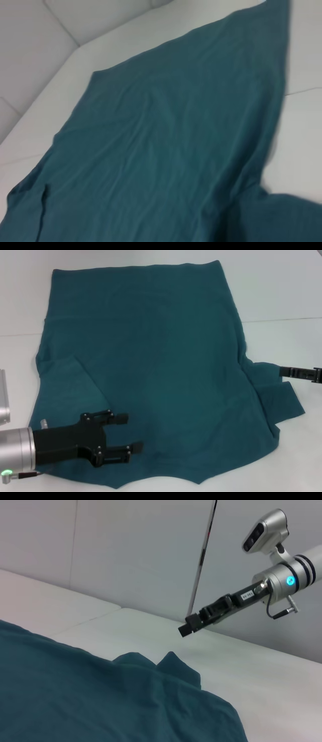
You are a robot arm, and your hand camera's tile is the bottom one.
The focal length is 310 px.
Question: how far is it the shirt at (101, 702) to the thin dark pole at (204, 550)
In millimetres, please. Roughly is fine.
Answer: 493 mm.

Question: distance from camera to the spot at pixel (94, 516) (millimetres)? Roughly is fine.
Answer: 835 mm.

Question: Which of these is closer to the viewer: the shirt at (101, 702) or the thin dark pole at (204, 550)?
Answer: The shirt.

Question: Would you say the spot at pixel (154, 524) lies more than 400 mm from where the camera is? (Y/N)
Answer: Y.

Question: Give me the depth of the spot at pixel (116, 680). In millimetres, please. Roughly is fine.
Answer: 451 mm.

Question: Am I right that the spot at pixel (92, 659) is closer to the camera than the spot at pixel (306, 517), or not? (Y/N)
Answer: Y.

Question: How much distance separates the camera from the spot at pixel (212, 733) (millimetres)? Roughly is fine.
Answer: 382 mm.

